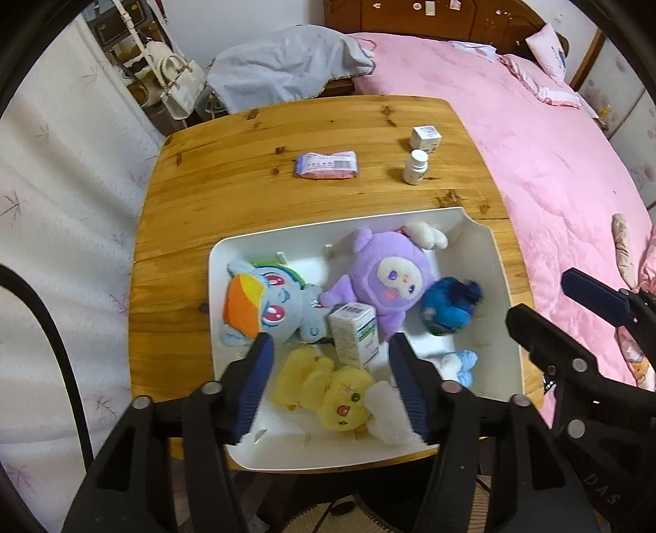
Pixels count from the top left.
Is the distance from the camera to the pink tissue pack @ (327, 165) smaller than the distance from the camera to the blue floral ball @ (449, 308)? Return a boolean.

False

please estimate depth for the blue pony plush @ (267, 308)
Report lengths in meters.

Approx. 0.241 meters

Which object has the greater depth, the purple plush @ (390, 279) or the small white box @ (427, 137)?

The small white box

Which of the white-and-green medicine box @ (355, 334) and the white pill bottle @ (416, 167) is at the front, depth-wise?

The white-and-green medicine box

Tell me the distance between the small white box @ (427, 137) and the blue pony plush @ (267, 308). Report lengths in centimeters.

Approx. 34.5 centimeters

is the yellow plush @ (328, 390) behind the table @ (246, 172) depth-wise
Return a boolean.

False

